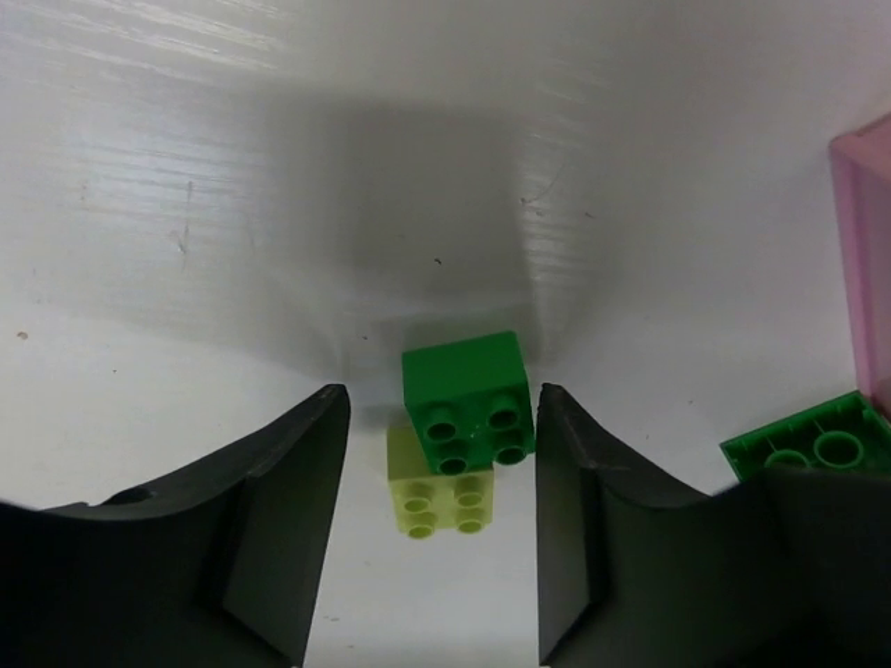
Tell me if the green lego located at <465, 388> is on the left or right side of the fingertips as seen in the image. right
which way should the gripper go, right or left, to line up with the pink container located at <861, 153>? right
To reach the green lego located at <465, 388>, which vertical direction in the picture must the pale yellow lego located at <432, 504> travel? up
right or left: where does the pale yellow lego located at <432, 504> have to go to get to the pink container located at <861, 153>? right
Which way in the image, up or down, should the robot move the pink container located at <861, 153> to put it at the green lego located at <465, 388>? down
